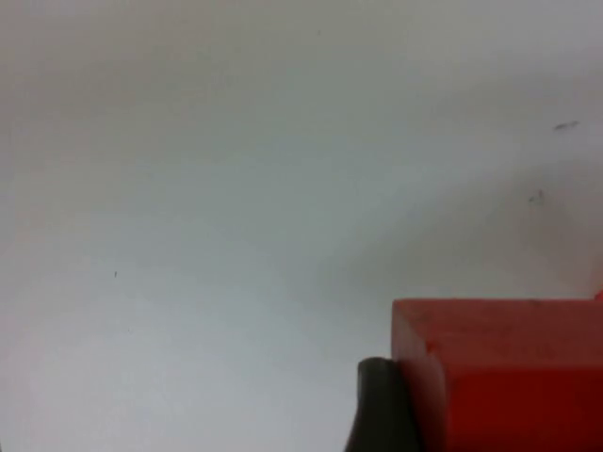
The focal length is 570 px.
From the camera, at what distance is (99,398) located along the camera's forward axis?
0.300 meters

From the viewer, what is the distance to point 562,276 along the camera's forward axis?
0.299m

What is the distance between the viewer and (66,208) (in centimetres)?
29.9

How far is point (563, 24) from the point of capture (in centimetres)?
29.5

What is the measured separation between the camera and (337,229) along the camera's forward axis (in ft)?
0.981

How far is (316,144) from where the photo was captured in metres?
0.298

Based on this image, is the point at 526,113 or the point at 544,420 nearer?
the point at 544,420

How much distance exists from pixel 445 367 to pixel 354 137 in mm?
223

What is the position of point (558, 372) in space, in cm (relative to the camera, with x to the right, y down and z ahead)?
(3.8, 1.9, 8.6)

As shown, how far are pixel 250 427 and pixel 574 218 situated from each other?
0.200 m

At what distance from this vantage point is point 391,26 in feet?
0.972

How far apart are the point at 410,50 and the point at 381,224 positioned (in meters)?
0.091

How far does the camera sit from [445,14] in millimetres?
296

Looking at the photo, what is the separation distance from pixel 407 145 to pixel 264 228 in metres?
0.086

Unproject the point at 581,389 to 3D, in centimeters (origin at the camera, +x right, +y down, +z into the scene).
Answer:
(4.2, 2.2, 8.7)

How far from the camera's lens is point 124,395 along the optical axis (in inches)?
11.81

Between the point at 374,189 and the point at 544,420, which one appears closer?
the point at 544,420

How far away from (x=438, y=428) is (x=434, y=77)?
24.7cm

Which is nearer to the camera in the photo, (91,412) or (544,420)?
(544,420)

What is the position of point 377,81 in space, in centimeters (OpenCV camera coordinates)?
(4.0, -8.3, 29.7)

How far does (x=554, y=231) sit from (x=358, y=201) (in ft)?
0.335
